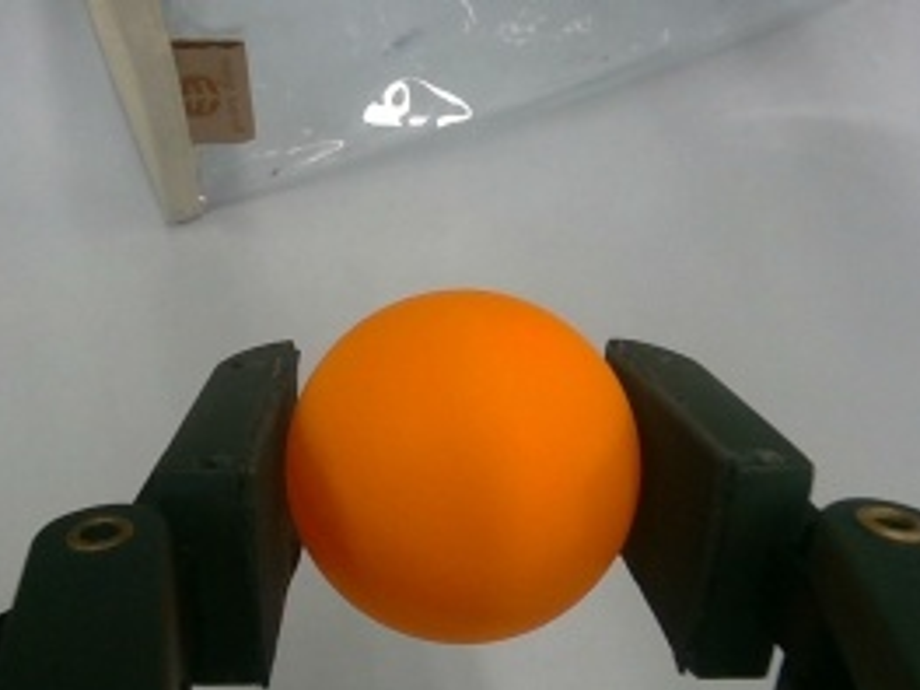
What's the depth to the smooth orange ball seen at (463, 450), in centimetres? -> 8.2 centimetres
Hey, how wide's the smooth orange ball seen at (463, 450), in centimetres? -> 4.1 centimetres
